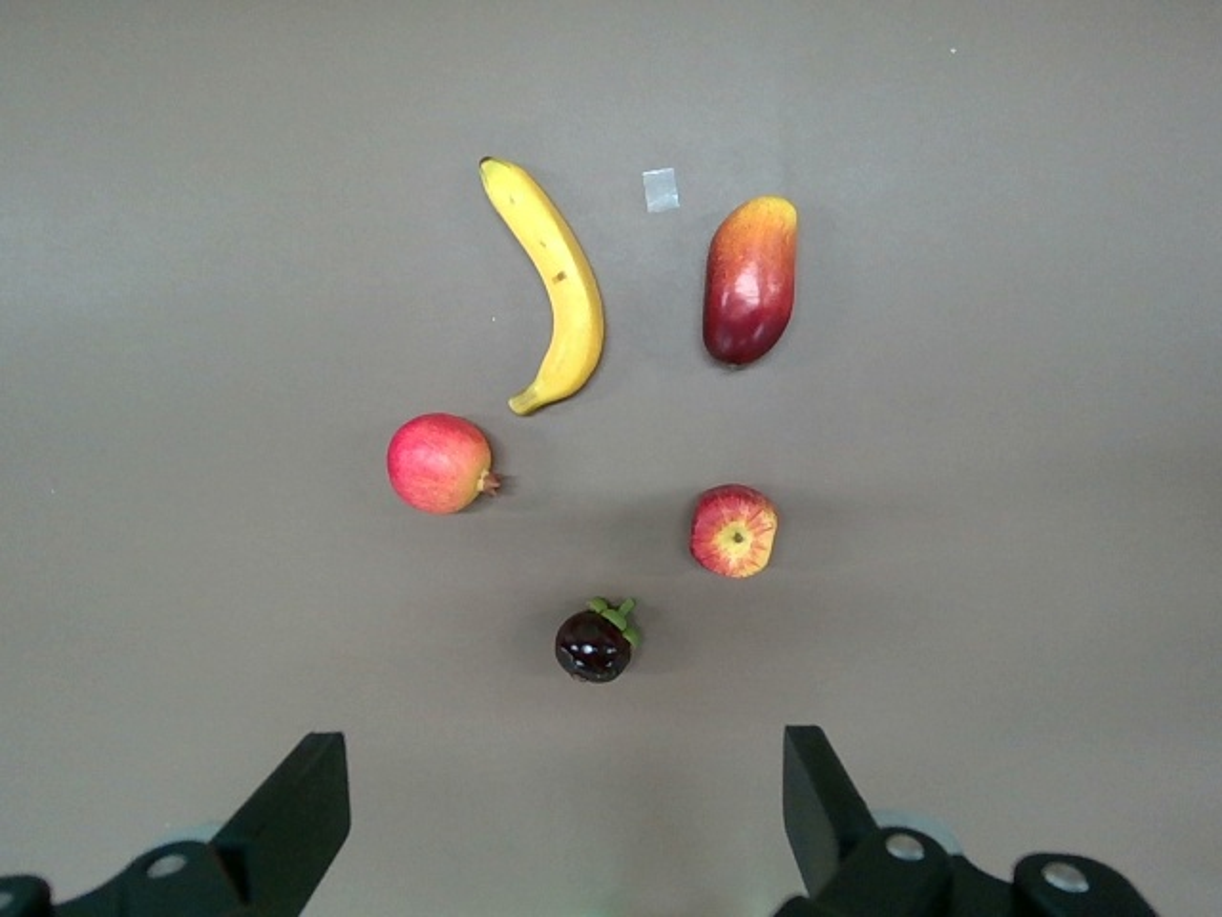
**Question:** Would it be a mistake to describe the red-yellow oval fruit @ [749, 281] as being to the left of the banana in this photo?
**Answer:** yes

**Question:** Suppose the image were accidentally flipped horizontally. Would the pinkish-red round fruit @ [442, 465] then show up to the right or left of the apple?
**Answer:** right

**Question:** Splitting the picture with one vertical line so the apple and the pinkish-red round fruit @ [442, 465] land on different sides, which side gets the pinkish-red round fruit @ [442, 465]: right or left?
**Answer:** left

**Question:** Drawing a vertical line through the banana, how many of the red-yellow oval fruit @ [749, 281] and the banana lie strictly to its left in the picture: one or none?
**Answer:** none

